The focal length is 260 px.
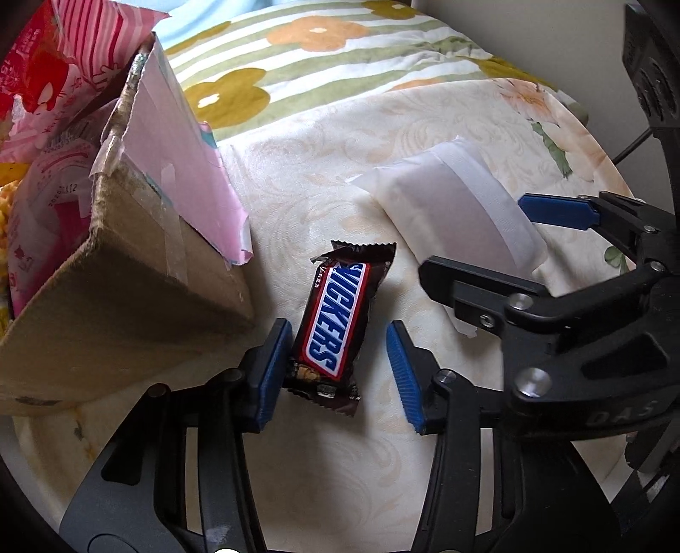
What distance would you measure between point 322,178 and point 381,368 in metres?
0.113

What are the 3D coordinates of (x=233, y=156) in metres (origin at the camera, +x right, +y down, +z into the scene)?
(-0.073, -0.072, 0.159)

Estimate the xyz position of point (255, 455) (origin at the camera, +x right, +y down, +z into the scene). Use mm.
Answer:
(-44, 102, 104)

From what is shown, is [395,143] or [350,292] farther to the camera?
[395,143]

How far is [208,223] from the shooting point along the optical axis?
3.62 inches

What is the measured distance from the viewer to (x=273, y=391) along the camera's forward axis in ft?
0.264

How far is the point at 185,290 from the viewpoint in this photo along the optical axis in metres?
0.060

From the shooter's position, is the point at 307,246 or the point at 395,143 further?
the point at 395,143

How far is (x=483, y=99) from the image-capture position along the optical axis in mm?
186

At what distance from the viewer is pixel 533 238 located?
0.356ft

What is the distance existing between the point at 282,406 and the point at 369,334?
58mm

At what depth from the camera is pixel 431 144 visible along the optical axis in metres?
0.163

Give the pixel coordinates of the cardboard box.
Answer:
(128, 315)

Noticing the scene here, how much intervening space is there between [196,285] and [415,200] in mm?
98

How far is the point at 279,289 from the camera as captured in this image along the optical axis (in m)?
0.131

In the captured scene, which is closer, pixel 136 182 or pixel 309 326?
pixel 136 182

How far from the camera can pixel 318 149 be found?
16.0 cm

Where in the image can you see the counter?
(323, 489)

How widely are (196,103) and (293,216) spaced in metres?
0.527
